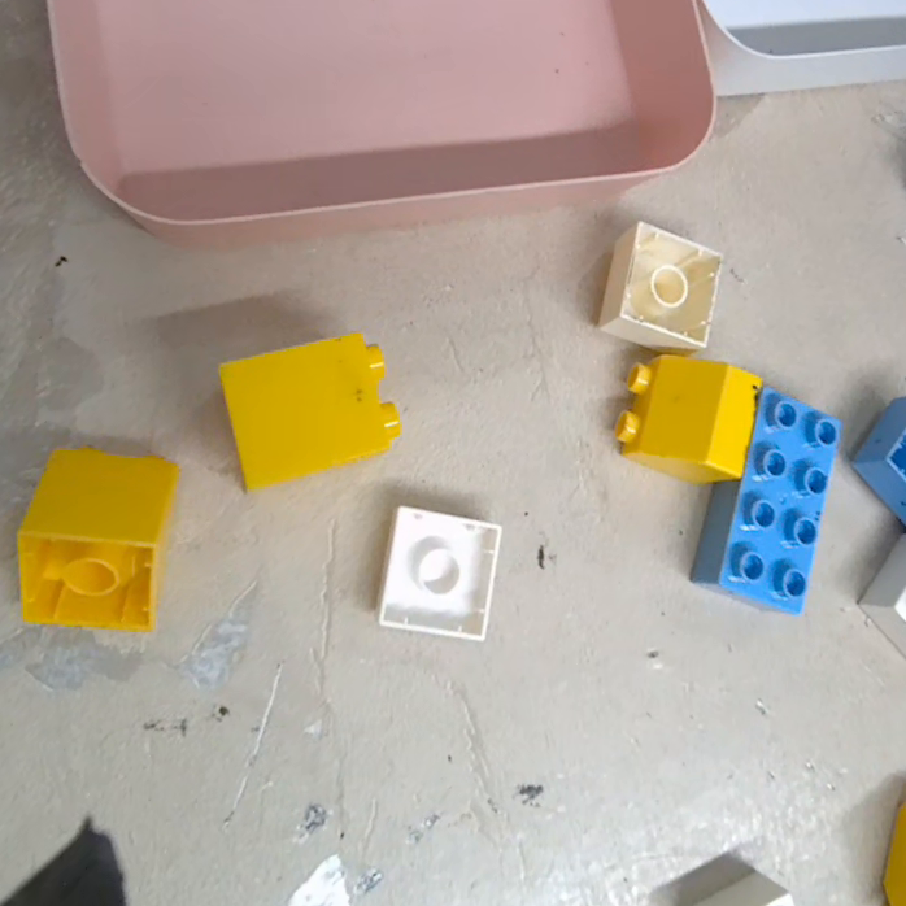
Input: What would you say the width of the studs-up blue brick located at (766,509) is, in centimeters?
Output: 4
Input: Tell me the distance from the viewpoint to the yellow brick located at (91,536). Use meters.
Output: 0.21
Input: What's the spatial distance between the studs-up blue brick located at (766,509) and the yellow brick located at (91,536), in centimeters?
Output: 19
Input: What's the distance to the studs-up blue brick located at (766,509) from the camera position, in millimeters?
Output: 282
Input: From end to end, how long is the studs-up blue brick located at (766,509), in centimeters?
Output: 6
